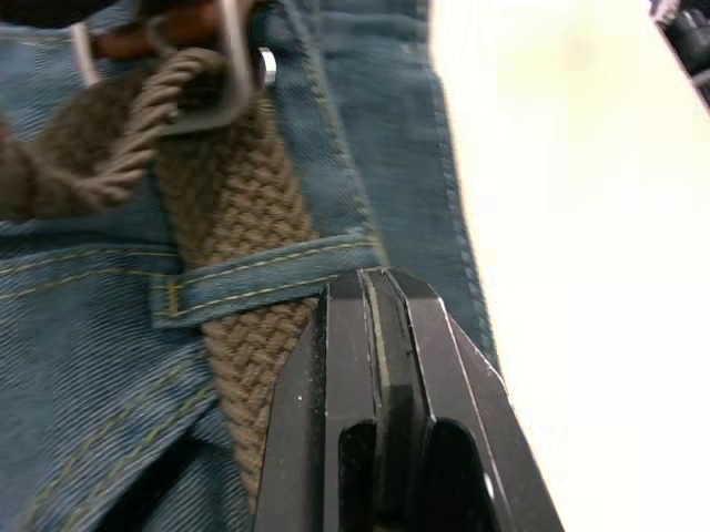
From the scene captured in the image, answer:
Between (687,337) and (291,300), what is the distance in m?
0.12

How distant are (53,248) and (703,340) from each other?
0.18m

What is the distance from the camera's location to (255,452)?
82 millimetres

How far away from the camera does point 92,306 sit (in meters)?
0.09

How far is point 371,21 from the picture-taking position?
0.15 meters

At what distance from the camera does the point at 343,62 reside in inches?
5.29

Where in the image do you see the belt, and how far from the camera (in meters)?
(227, 212), 0.098 meters

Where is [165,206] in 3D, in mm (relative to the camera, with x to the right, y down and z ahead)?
(-42, -13, 99)

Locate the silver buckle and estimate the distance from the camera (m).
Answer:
(235, 69), 0.094 m

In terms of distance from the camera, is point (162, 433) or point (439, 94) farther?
point (439, 94)

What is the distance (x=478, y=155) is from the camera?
0.469ft

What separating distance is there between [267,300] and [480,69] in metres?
0.12

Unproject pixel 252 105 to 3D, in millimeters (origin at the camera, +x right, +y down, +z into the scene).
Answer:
(-25, -38, 107)

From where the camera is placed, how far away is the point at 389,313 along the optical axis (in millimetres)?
71

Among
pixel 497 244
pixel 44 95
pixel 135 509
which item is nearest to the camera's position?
pixel 135 509

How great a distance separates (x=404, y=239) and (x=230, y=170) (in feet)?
0.16

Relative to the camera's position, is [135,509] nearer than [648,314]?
Yes

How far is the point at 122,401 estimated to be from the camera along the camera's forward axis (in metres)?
0.08

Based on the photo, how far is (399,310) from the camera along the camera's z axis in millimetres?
72
